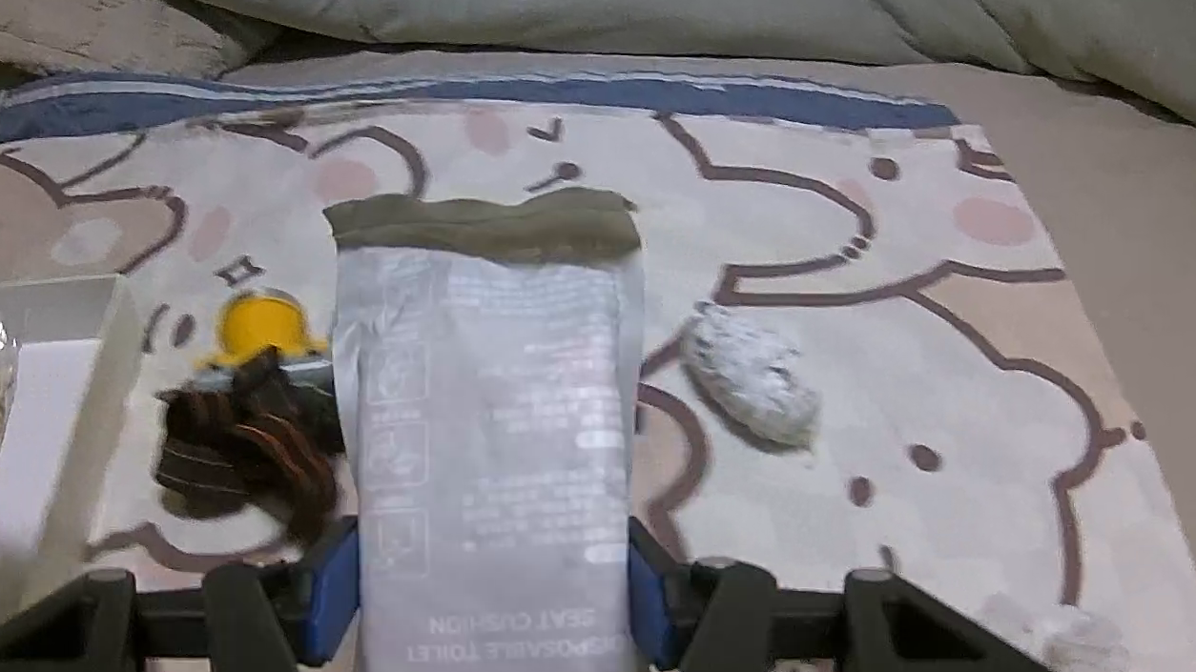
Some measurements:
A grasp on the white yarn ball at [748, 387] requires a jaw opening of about 4.6 centimetres.
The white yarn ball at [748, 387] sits 31.9 centimetres from the camera.
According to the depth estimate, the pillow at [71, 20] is 55.1 centimetres from the camera.
